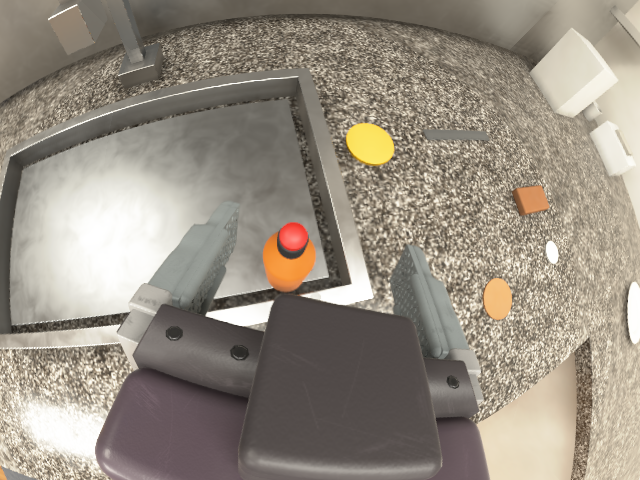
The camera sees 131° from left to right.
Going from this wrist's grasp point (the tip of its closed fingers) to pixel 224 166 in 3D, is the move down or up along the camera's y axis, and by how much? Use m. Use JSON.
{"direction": "up", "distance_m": 0.136}

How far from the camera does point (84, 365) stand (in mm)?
351

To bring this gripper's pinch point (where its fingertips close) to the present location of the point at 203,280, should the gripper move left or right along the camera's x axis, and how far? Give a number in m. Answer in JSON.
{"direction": "left", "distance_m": 0.048}

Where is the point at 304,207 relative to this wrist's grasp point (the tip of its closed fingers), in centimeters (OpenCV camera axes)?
(-2.7, -5.8, 32.2)

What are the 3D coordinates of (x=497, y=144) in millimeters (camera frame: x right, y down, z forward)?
(490, -264, 637)

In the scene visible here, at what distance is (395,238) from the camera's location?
508mm

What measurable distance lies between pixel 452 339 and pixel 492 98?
0.923 metres

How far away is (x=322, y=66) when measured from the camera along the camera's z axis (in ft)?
1.989

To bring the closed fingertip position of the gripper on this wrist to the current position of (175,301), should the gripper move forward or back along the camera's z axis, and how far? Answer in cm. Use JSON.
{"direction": "back", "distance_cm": 7.4}

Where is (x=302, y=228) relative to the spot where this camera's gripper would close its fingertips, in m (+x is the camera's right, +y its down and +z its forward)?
(-0.015, -0.012, 0.080)

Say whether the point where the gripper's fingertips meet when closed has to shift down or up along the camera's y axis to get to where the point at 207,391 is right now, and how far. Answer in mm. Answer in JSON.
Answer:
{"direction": "down", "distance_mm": 32}

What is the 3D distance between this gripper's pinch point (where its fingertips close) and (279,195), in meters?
0.338

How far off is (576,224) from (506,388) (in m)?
0.580

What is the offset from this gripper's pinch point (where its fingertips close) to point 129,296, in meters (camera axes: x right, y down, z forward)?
(-0.321, 0.093, 0.233)

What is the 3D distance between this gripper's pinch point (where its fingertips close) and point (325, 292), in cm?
25.5

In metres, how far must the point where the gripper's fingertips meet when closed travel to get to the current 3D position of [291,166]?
0.370

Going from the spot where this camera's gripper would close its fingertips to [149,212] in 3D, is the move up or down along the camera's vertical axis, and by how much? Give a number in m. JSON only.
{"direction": "up", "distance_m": 0.051}

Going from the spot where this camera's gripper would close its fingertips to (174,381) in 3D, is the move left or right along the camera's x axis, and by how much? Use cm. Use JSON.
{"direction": "left", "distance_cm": 3.3}

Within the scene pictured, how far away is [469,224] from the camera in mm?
546

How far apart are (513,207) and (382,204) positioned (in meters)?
0.372
